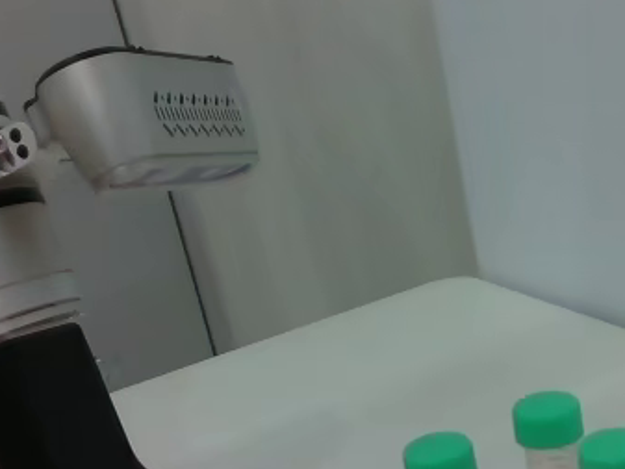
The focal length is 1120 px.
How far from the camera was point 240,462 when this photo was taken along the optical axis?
66.1 cm

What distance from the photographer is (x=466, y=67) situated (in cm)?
83.7

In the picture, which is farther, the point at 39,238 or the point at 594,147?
the point at 594,147

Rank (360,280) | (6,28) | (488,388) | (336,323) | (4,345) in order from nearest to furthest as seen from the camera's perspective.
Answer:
(4,345)
(488,388)
(336,323)
(360,280)
(6,28)

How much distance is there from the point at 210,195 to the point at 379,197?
2.327 ft

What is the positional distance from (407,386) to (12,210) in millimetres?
366

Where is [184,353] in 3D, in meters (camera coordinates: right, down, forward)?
(-0.262, 0.245, 2.334)

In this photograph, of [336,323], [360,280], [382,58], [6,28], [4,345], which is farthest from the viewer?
[6,28]

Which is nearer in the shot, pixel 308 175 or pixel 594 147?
pixel 594 147

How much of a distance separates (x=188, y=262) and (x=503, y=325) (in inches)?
61.64

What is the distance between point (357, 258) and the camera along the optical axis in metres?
1.521

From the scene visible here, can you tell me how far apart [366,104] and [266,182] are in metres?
0.439

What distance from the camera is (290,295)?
182.5 cm

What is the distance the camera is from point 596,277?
0.753 m

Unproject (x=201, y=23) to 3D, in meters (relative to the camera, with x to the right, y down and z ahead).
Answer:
(-0.172, -0.330, 1.824)

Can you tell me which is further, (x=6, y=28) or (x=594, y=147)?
(x=6, y=28)

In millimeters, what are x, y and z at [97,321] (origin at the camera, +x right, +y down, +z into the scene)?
(-423, 174, 2270)

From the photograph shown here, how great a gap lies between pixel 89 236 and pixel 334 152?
2.906ft

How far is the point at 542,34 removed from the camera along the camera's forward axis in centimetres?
73.5

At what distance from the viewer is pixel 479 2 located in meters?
0.795

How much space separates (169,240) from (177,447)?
1.602m

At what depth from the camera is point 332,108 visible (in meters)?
1.456

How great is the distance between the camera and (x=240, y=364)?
82.2 centimetres
